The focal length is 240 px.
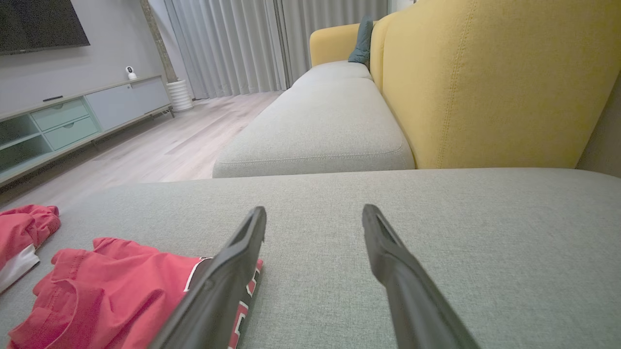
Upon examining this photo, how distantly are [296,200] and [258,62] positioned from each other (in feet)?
12.31

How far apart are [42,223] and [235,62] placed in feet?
12.48

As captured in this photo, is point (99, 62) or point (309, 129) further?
point (99, 62)

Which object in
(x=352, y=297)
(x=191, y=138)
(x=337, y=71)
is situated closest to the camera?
(x=352, y=297)

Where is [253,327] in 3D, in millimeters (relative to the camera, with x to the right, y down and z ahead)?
(-51, 118, 209)

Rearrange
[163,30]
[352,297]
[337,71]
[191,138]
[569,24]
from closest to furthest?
[352,297]
[569,24]
[337,71]
[191,138]
[163,30]

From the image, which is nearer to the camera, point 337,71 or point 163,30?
point 337,71

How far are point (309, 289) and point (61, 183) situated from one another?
2.26 meters

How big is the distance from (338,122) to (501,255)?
571 mm

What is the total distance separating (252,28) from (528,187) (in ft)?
12.74

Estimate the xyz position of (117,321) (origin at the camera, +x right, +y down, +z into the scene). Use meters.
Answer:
(-0.153, 0.100, 0.182)

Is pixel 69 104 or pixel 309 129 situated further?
pixel 69 104

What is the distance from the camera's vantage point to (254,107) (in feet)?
9.28

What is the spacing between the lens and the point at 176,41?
3.48 metres

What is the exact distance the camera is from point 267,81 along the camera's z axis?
11.875ft

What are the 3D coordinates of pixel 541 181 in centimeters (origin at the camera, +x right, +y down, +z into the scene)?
(35.1, -2.0, 35.2)

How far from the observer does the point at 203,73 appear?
3689 mm

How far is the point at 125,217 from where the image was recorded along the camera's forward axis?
399 mm

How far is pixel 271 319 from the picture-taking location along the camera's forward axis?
0.21 metres

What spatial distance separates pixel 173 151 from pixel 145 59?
1984 millimetres

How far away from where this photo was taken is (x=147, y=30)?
2915 millimetres

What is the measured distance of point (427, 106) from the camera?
21.00 inches

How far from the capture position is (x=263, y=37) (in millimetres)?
3300
